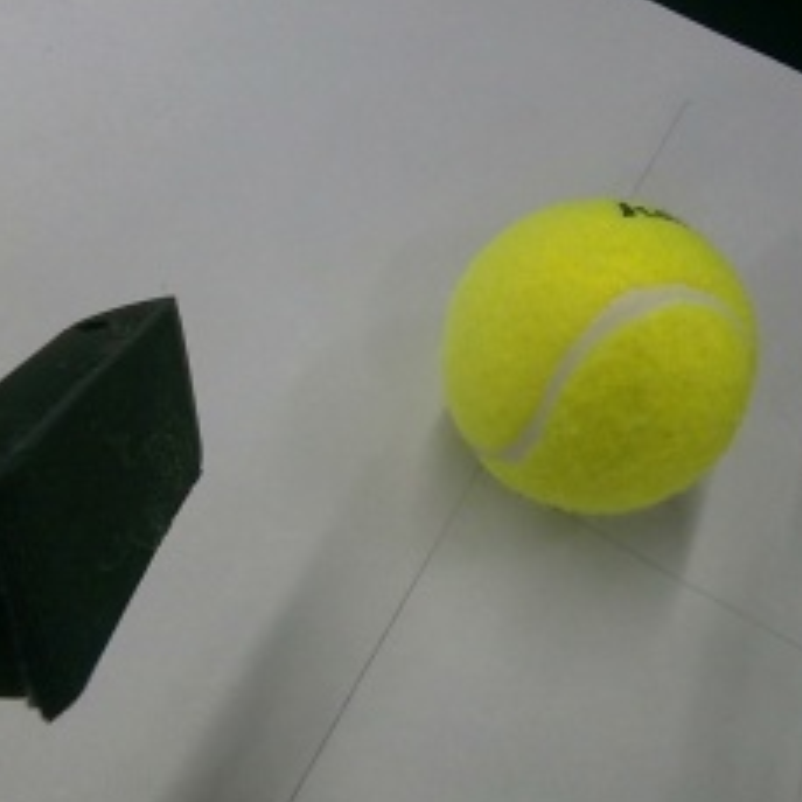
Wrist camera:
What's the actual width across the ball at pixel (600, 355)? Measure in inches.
2.4 in.

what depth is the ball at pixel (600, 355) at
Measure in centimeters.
13.4 cm.

